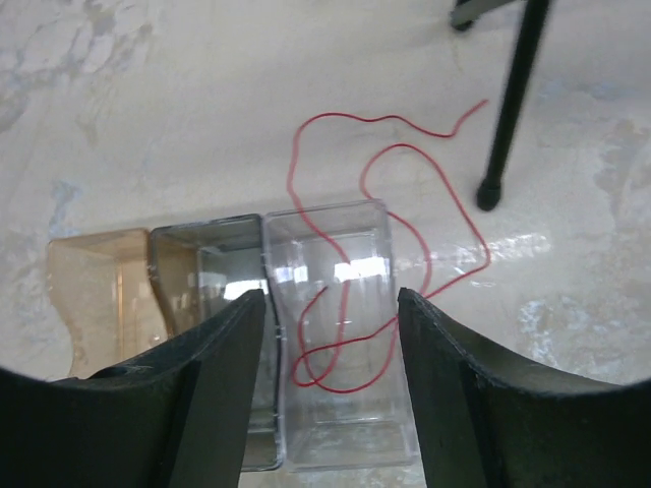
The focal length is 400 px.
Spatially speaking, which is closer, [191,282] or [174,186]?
[191,282]

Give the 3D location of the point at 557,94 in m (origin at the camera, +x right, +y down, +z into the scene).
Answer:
(0.176, -0.123, 0.311)

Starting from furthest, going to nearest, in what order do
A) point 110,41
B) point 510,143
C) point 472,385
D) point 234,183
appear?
point 110,41, point 234,183, point 510,143, point 472,385

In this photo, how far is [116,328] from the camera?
33.4 centimetres

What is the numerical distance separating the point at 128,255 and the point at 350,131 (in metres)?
0.216

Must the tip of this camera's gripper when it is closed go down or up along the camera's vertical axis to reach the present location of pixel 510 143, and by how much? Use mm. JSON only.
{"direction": "up", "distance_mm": 84}

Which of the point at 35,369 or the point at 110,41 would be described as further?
the point at 110,41

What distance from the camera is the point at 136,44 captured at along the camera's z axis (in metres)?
0.371

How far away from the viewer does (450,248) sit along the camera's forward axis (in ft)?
1.006

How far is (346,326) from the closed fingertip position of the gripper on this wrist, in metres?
0.166

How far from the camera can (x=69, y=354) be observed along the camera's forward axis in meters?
0.339

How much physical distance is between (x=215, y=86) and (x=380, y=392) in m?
0.294

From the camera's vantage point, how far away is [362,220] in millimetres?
312

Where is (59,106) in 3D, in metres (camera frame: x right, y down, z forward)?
(-0.259, -0.136, 0.374)

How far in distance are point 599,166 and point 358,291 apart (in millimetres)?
206

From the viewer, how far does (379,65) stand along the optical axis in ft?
1.098

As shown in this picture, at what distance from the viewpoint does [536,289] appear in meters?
0.294

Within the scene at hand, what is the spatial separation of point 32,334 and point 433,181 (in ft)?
1.205

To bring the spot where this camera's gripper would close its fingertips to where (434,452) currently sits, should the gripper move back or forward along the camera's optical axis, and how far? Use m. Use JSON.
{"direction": "back", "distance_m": 0.053}

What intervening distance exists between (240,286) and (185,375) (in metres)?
0.257

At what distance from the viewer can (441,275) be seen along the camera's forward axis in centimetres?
30.5

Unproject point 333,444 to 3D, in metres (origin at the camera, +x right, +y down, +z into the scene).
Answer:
(0.000, 0.146, 0.299)

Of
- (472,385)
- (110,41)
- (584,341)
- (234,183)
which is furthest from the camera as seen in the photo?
(110,41)

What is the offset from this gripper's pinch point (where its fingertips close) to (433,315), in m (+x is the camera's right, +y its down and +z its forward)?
(0.029, 0.000, -0.039)

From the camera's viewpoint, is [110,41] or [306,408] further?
[110,41]

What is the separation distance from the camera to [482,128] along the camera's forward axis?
0.315 meters

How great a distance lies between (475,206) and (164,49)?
1.024 ft
